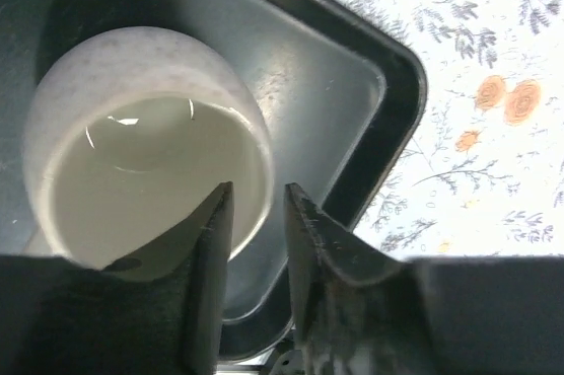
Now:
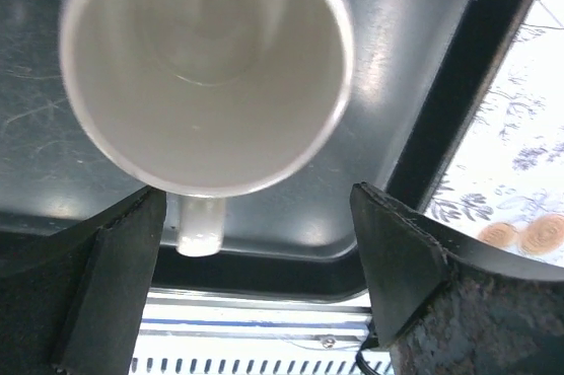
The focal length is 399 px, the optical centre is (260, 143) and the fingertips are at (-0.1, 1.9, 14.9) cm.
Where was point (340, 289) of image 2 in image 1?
[244, 349]
